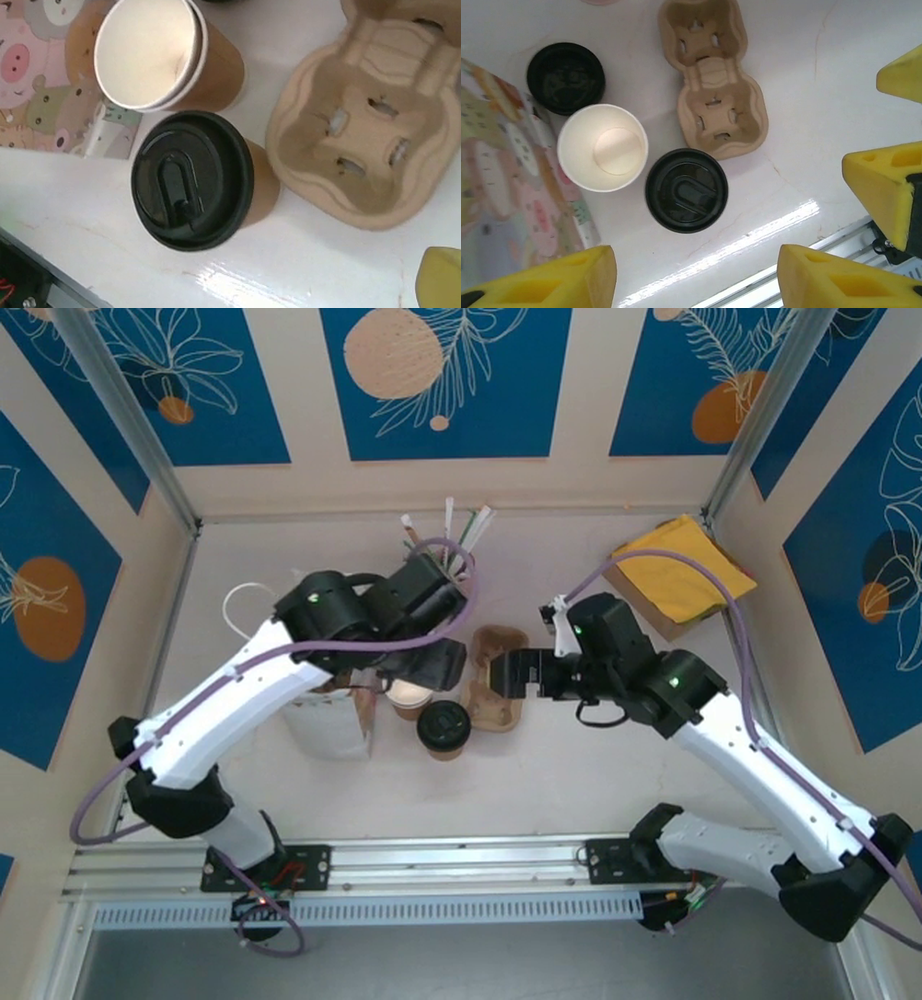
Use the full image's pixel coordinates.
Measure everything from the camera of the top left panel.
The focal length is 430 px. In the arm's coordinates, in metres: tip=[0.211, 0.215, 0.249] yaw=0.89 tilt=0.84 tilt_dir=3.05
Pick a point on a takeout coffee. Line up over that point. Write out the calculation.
Takeout coffee: pixel (192, 179)
Spot straight below the gripper: (371, 229)
Offset right in the picture ≈ -0.090 m
Offset up in the picture ≈ 0.028 m
Picture right, in the arm's axes = (cos(yaw), sin(yaw)) = (cos(0.89), sin(0.89)) = (0.629, 0.777)
Picture up, in the arm's axes = (-sin(yaw), cos(yaw)) = (-0.777, 0.629)
Move = offset right × picture right + offset up × picture up = -0.090 × (0.629, 0.777) + 0.028 × (-0.777, 0.629) = (-0.078, -0.052) m
New position = tip + move = (0.211, 0.215) + (-0.078, -0.052) = (0.133, 0.163) m
Distance to move = √((-0.078)² + (-0.052)²) = 0.094 m
Lined up before the move (within 0.02 m)? 0.094 ≥ 0.02, so no
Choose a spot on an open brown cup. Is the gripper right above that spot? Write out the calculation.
Open brown cup: pixel (149, 48)
Spot straight below the gripper: (371, 229)
Offset right in the picture ≈ -0.160 m
Offset up in the picture ≈ 0.136 m
Picture right, in the arm's axes = (cos(yaw), sin(yaw)) = (cos(0.89), sin(0.89)) = (0.629, 0.777)
Picture up, in the arm's axes = (-sin(yaw), cos(yaw)) = (-0.777, 0.629)
Move = offset right × picture right + offset up × picture up = -0.160 × (0.629, 0.777) + 0.136 × (-0.777, 0.629) = (-0.206, -0.039) m
New position = tip + move = (0.211, 0.215) + (-0.206, -0.039) = (0.005, 0.176) m
Distance to move = √((-0.206)² + (-0.039)²) = 0.210 m
Lined up (within 0.02 m)? 0.210 ≥ 0.02, so no
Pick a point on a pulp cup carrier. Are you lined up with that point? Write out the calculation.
Pulp cup carrier: pixel (399, 61)
Spot straight below the gripper: (371, 229)
Offset right in the picture ≈ 0.022 m
Offset up in the picture ≈ 0.096 m
Picture right, in the arm's axes = (cos(yaw), sin(yaw)) = (cos(0.89), sin(0.89)) = (0.629, 0.777)
Picture up, in the arm's axes = (-sin(yaw), cos(yaw)) = (-0.777, 0.629)
Move = offset right × picture right + offset up × picture up = 0.022 × (0.629, 0.777) + 0.096 × (-0.777, 0.629) = (-0.061, 0.077) m
New position = tip + move = (0.211, 0.215) + (-0.061, 0.077) = (0.150, 0.292) m
Distance to move = √((-0.061)² + 0.077²) = 0.098 m
Lined up (within 0.02 m)? 0.098 ≥ 0.02, so no
